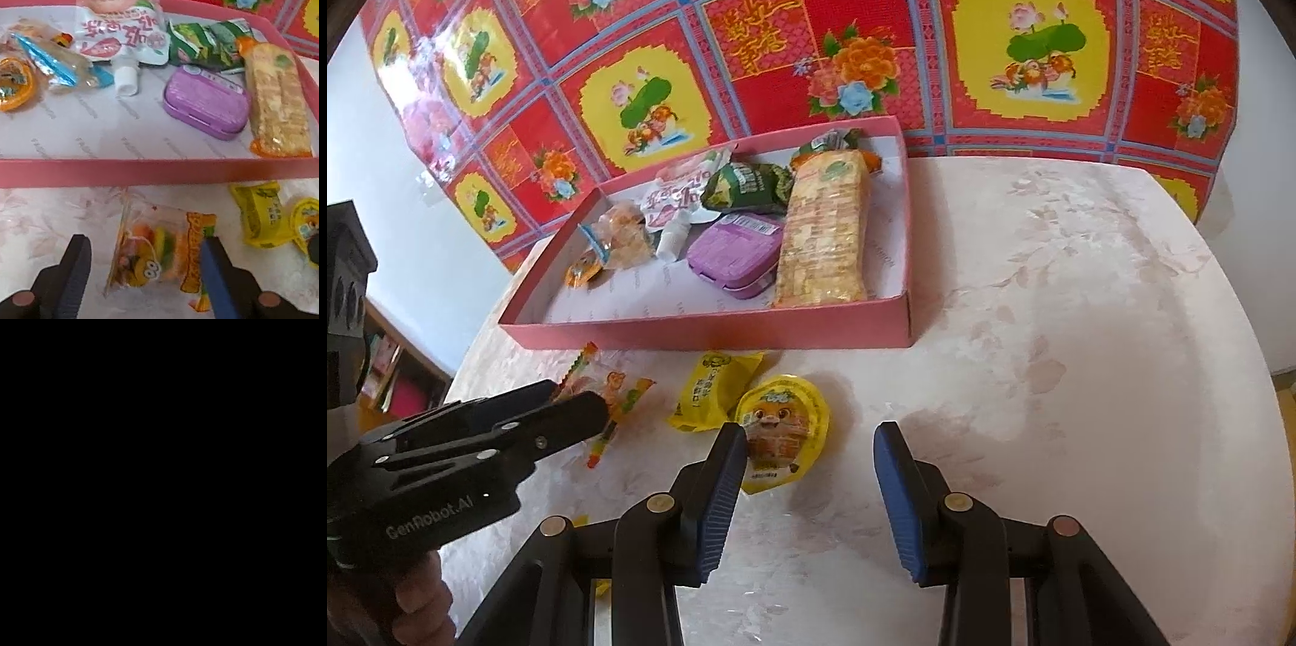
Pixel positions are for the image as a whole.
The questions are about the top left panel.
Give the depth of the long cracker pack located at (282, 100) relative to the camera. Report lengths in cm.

18.5 cm

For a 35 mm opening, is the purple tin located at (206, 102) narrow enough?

nope

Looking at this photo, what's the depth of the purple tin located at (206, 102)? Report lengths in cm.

17.9 cm

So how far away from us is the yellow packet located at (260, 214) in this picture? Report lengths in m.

0.144 m

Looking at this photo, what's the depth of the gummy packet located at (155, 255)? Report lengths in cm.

12.1 cm

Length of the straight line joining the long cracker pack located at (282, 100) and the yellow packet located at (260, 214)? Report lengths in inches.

3.6 in

